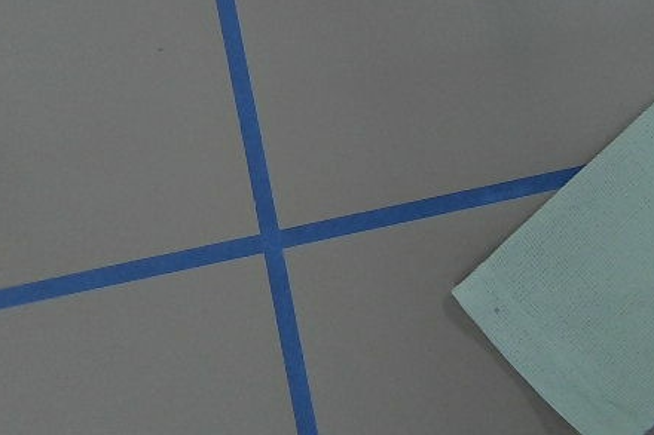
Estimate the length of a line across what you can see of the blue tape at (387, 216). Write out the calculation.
Actual size ~ 16.2 cm
Edge pixels: (283, 238), (572, 176)
Size in the image = sqrt((572 - 283)**2 + (238 - 176)**2) = 296 px
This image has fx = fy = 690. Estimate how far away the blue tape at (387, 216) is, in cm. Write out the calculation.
Depth = focal length * actual size / size in the image = 690 * 16.2 / 296 = 37.8 cm
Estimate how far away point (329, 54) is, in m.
0.381
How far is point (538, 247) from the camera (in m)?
0.371
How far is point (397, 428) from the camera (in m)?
0.357
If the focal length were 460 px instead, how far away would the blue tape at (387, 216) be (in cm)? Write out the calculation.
Depth = focal length * actual size / size in the image = 460 * 16.2 / 296 = 25.2 cm
